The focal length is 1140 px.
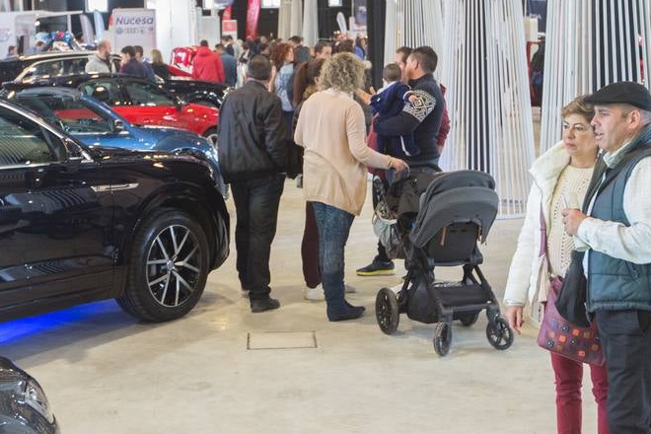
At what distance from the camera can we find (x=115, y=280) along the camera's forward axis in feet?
23.4

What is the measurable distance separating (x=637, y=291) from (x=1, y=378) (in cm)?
212

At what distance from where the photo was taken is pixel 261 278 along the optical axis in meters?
7.95

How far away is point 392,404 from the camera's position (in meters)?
5.93

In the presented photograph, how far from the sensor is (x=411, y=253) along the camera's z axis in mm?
6971

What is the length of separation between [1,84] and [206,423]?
11196 mm

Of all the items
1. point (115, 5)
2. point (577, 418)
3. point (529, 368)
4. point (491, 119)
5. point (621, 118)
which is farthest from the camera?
point (115, 5)

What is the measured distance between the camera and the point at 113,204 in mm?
7025

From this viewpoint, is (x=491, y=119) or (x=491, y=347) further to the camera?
(x=491, y=119)

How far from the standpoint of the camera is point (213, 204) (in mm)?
7724

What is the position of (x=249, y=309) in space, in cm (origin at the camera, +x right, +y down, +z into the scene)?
(-54, 64, 801)

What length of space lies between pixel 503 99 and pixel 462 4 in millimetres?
1037

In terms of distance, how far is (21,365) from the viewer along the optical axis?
264 inches

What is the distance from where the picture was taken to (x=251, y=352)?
22.8 feet

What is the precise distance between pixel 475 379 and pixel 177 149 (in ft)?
19.9

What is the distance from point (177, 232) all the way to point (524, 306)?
3469 mm

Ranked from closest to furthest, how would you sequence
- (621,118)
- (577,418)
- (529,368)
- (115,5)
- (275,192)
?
(621,118), (577,418), (529,368), (275,192), (115,5)

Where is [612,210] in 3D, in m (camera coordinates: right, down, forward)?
(0.97, -0.02, 3.87)

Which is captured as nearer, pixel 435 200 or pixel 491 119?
pixel 435 200

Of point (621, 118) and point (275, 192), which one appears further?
point (275, 192)

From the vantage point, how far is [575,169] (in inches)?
176

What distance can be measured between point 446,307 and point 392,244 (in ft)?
2.22

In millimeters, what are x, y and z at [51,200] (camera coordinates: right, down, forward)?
(-1605, -96, 6653)
